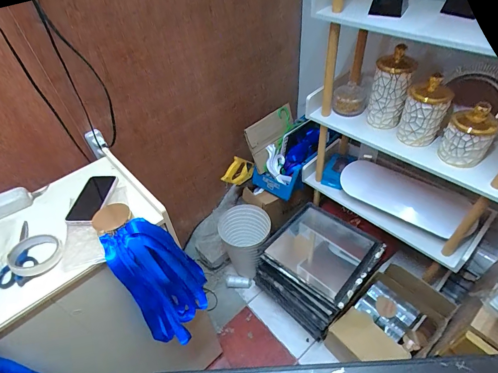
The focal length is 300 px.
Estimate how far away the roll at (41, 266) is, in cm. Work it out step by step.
Opposite edges: (7, 256), (61, 256)
Actual size ≈ 10.3 cm
Size in the image = 61 − 7 = 54 px
Distance = focal length × actual size ÷ size in the image = 300 × 10.3 ÷ 54 = 57.2 cm
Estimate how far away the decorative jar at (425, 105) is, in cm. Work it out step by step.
Opposite edges: (440, 73), (407, 145)
Actual size ≈ 21.3 cm
Size in the image = √((440 − 407)² + (145 − 73)²) = 79 px
Distance = focal length × actual size ÷ size in the image = 300 × 21.3 ÷ 79 = 80.9 cm
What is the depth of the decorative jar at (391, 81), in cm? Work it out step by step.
Opposite edges: (403, 43), (375, 128)
Actual size ≈ 25.9 cm
Size in the image = √((403 − 375)² + (128 − 43)²) = 89 px
Distance = focal length × actual size ÷ size in the image = 300 × 25.9 ÷ 89 = 87.3 cm
